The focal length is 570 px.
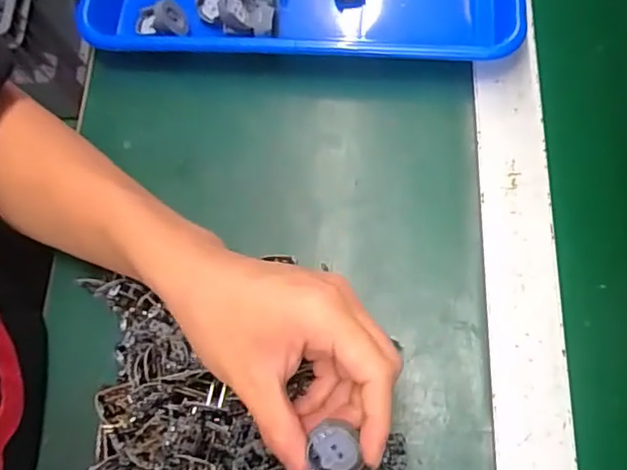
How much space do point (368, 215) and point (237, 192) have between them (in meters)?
0.09

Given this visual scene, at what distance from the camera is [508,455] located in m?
0.33

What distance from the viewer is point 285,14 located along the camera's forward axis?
50.9 centimetres

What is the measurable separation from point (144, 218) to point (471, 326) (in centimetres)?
21.0

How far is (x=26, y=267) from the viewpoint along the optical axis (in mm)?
395

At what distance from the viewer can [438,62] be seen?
433 millimetres

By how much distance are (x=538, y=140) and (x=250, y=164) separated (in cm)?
21.2

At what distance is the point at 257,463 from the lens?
324mm

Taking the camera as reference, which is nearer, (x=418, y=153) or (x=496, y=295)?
(x=496, y=295)

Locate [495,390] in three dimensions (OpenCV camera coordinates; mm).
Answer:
(117, 99, 344)

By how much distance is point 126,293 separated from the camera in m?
0.38

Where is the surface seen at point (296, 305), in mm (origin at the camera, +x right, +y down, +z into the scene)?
(-6, 32, 257)

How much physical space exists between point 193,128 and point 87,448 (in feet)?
0.77

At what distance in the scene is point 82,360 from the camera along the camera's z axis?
1.285ft

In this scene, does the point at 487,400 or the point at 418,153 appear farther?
the point at 418,153

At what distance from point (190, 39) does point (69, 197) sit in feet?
0.56

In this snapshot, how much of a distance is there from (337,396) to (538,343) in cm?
14.7

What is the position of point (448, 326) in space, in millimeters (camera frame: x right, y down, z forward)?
(90, 61, 365)

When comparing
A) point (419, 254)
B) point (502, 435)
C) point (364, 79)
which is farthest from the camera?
point (364, 79)

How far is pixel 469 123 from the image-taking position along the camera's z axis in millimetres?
415

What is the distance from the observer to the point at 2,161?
351 mm

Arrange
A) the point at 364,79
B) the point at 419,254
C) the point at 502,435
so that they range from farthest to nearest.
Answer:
the point at 364,79
the point at 419,254
the point at 502,435
